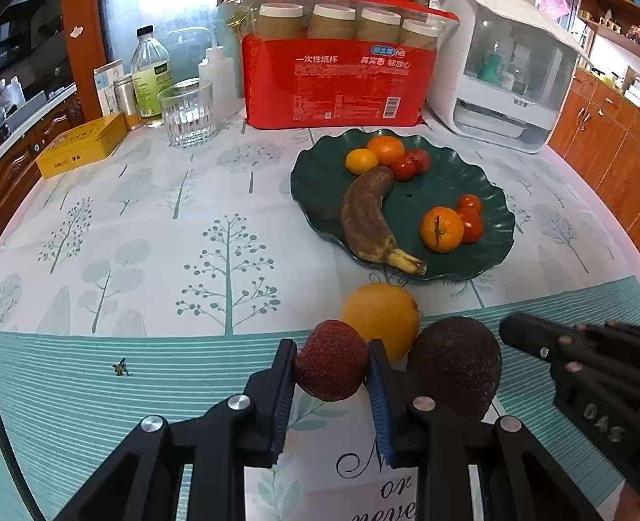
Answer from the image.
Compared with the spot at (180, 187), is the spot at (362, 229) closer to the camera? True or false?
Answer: true
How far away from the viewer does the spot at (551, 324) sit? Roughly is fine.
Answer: Estimated at 0.11m.
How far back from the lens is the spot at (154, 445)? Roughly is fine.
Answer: Maybe 0.06m.
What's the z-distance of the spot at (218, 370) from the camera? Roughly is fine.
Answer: Roughly 0.18m.
